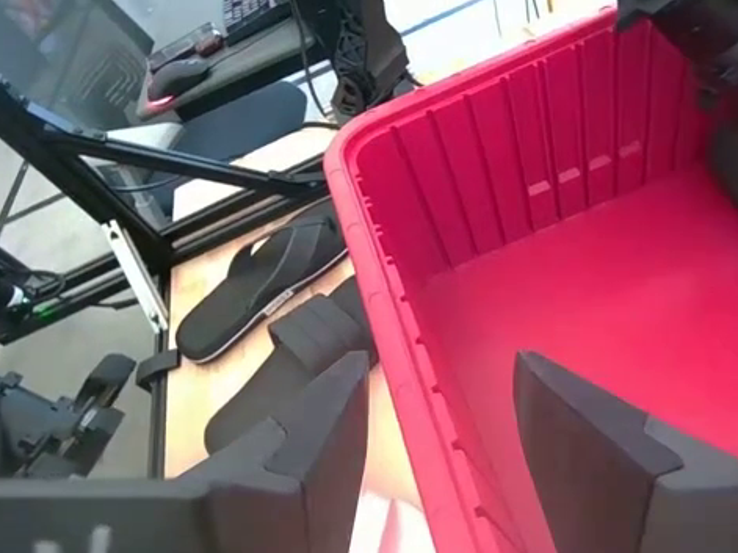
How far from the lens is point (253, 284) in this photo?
0.61m

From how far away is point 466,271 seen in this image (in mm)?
535

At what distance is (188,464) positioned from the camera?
0.53m

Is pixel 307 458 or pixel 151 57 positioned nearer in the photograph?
pixel 307 458

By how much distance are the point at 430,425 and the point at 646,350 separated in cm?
26.9

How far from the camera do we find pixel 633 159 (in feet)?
1.60

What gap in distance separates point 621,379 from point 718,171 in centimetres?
23.1

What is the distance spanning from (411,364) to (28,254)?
114.10 inches

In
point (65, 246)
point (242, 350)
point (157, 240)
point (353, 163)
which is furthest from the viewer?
point (65, 246)

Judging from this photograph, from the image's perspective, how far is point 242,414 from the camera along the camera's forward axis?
0.51 meters

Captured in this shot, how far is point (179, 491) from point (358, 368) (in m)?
0.06

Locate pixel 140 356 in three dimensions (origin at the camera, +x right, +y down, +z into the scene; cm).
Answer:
(-30.3, 10.6, 68.9)

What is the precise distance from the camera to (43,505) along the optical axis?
3.5 centimetres

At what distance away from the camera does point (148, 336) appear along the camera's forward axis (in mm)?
706

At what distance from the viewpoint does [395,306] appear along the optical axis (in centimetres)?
29.4

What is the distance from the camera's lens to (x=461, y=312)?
506 mm

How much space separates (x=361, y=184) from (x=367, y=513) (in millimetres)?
263

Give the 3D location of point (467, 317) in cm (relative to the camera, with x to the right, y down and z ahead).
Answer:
(9.9, 4.1, 50.0)

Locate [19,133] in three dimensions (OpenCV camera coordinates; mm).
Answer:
(-371, -152, 559)

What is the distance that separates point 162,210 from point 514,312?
0.59 m

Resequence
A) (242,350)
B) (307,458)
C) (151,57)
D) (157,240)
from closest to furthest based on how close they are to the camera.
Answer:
1. (307,458)
2. (242,350)
3. (157,240)
4. (151,57)

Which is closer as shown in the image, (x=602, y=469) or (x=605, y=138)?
(x=602, y=469)
